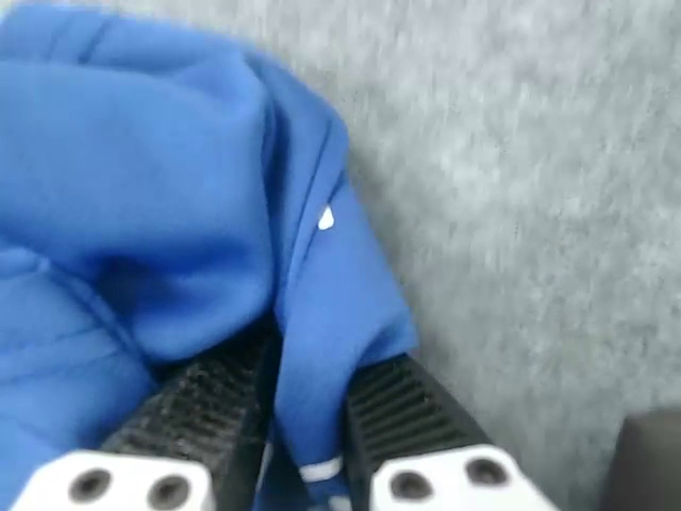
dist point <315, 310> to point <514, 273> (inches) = 2.4
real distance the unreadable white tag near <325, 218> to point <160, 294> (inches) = 1.5
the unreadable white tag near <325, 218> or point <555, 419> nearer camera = unreadable white tag near <325, 218>
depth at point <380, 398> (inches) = 3.8
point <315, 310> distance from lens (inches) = 4.0
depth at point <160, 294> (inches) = 4.0
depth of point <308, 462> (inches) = 4.1
